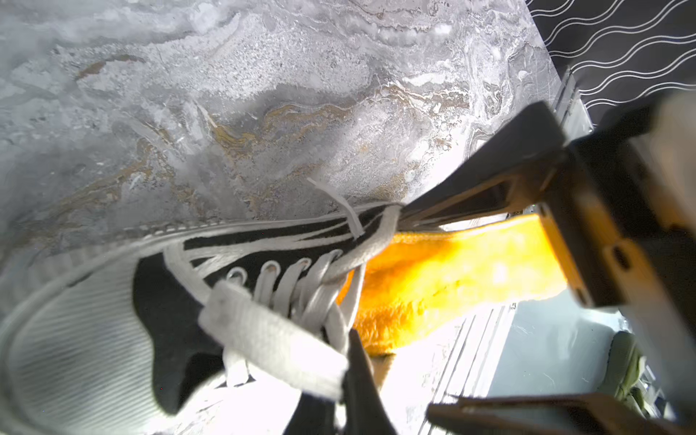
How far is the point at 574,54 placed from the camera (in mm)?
419

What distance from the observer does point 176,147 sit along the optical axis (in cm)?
16.8

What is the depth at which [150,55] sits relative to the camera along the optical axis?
0.527 feet

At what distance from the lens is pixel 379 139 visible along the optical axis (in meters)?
0.247

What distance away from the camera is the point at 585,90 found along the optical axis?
445mm

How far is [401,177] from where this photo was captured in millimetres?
261

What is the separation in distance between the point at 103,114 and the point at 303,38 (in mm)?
153

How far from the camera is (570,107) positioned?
1.423ft

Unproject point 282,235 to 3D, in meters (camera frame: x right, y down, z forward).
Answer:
(-0.040, 0.019, 0.163)

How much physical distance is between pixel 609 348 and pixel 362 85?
72.3 centimetres

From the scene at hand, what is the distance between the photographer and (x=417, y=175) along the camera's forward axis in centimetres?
27.1

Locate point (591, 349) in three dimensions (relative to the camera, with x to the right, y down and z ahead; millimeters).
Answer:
(486, 263, 473)

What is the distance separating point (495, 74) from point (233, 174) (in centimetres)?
36.5

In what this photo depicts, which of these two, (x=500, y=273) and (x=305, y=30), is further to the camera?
(x=305, y=30)

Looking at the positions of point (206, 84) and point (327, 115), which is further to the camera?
point (327, 115)

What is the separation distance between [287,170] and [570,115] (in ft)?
1.716

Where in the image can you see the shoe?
(169, 302)

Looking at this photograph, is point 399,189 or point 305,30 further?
point 399,189
